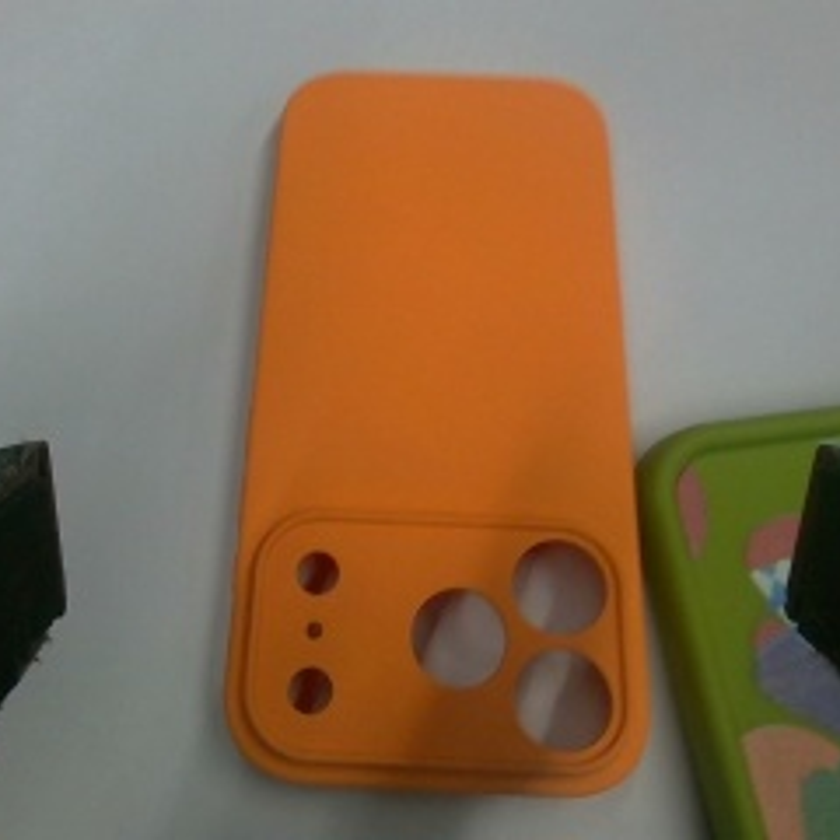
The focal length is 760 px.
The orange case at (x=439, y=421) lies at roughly 14.8 centimetres from the camera.
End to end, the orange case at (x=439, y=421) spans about 15.0 centimetres.
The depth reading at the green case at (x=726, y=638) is 13.5 centimetres.
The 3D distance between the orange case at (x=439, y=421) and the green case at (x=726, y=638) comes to 6.5 centimetres.
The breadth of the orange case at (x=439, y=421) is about 7.3 centimetres.
